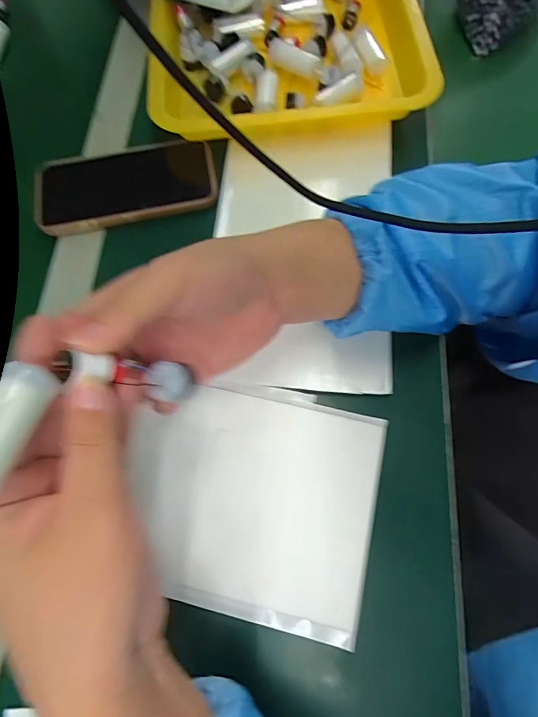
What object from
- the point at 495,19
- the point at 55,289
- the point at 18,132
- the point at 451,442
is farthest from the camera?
the point at 495,19

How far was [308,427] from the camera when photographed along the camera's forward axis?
0.314 m

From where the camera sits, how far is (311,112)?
36.7 centimetres

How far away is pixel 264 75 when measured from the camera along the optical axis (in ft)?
1.347

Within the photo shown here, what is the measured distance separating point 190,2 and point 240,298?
1.248 ft

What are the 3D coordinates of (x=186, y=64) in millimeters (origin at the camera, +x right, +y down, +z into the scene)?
(-86, -304, 438)

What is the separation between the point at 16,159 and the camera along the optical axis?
4.031 ft

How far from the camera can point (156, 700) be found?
0.556 ft

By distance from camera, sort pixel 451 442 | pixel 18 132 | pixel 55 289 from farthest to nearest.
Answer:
pixel 18 132
pixel 55 289
pixel 451 442

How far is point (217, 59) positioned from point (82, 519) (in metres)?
0.437

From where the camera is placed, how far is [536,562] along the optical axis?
0.741ft

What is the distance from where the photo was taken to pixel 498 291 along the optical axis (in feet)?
0.982

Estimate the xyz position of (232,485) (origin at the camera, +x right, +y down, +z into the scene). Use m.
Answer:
(-0.026, 0.090, 0.303)

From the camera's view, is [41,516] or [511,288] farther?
[511,288]

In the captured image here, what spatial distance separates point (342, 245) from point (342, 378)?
11.0 centimetres

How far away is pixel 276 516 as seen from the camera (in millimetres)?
299

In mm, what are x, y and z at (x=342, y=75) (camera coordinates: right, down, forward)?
(69, -268, 401)

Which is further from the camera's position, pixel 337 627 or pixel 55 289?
pixel 55 289

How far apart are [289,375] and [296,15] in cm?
37.9

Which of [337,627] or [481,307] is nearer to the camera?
[337,627]

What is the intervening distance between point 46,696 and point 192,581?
137 millimetres

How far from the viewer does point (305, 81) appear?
1.344ft

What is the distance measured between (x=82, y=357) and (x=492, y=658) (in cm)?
27.7
